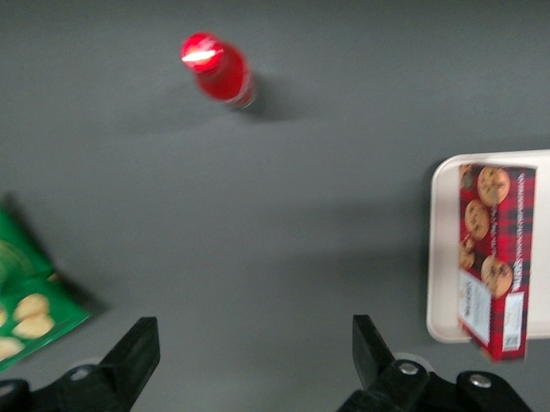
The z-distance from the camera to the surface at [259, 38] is 39.5 cm.
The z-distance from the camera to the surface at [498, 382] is 9.3 cm.
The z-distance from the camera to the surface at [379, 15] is 39.0 cm.
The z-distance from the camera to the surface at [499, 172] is 33.9 cm.
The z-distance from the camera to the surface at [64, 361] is 48.0 cm.
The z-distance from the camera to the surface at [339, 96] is 40.9 cm.
